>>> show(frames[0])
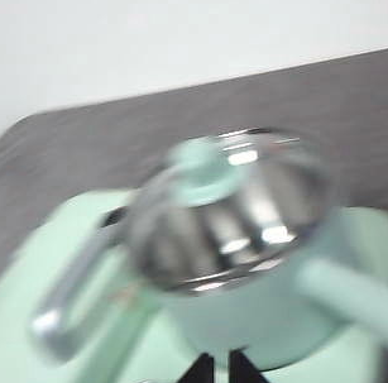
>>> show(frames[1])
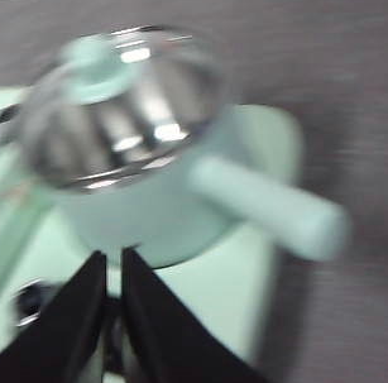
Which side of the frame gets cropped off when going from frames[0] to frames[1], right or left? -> left
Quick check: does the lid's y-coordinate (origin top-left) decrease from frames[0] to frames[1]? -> yes
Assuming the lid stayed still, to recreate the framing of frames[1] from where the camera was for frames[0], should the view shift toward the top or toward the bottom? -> toward the bottom
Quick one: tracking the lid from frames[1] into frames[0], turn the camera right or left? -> right
